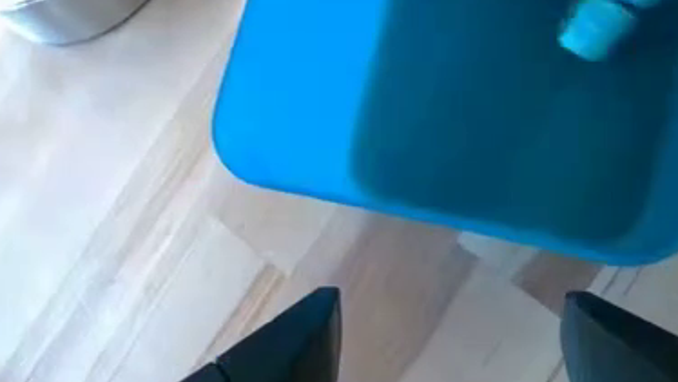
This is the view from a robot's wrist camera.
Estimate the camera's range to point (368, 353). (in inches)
8.0

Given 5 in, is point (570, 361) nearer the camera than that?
Yep

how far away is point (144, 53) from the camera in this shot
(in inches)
10.7

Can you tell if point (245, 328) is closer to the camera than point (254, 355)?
Nope

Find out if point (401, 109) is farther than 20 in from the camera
Nope

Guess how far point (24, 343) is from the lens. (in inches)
10.4

